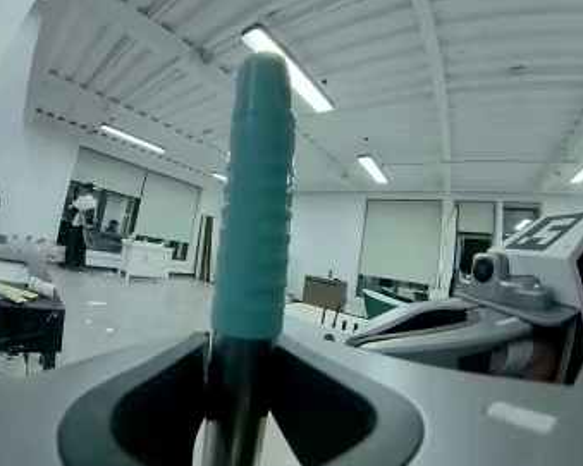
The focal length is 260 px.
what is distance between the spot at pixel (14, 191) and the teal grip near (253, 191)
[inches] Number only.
228.8
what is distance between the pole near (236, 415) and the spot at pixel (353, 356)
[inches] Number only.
1.9
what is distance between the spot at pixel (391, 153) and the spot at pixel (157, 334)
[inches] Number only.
161.6
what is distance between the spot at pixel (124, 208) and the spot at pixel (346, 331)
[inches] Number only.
178.6
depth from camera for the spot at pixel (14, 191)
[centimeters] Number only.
300.6
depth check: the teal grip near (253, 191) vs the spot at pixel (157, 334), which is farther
spot at pixel (157, 334)
